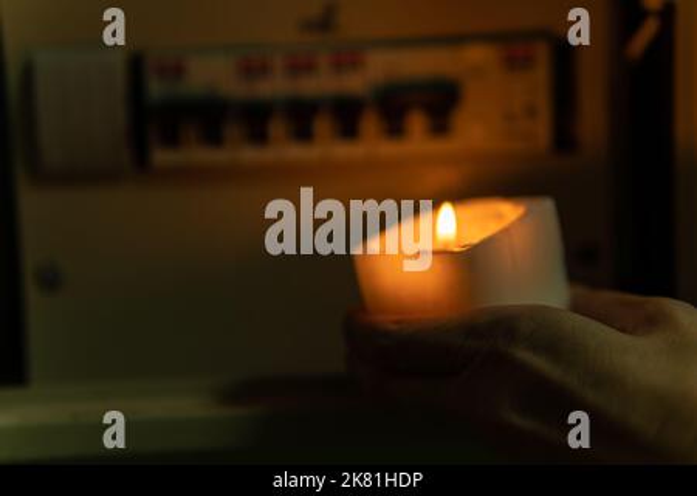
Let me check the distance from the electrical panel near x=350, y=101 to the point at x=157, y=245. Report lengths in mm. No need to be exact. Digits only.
107
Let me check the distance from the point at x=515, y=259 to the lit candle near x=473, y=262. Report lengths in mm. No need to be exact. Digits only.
16
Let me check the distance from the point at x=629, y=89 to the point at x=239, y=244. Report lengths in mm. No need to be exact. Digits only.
182
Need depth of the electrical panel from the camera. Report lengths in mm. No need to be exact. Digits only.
653
